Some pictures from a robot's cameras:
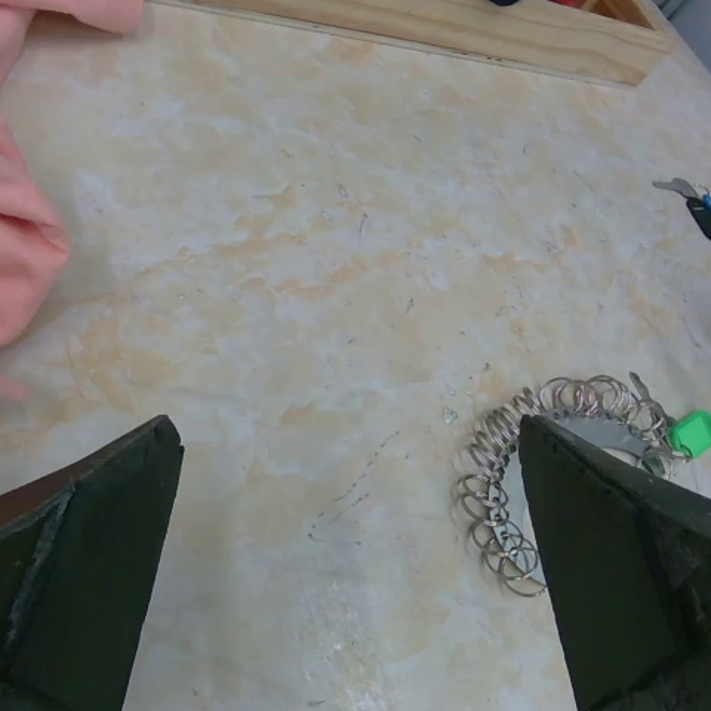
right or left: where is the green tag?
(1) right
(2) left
1
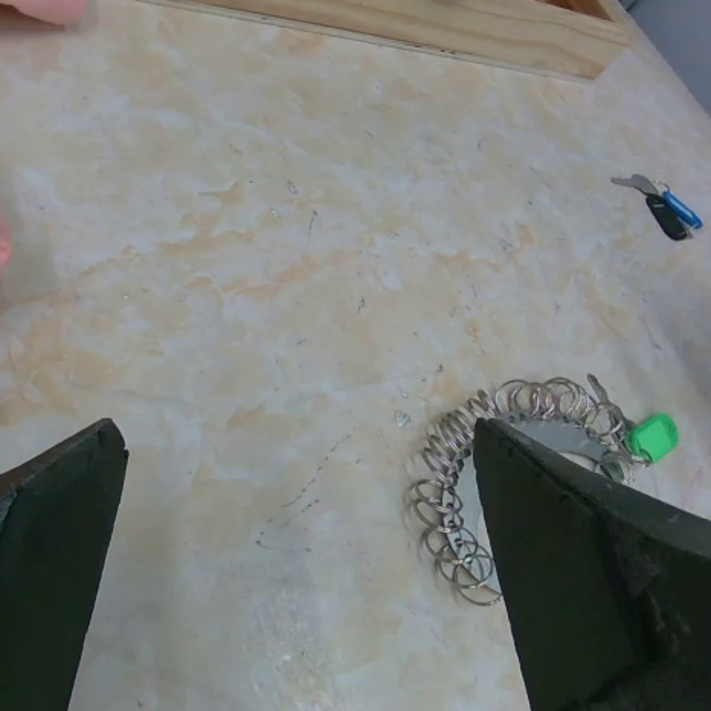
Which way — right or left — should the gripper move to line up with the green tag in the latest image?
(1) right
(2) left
1
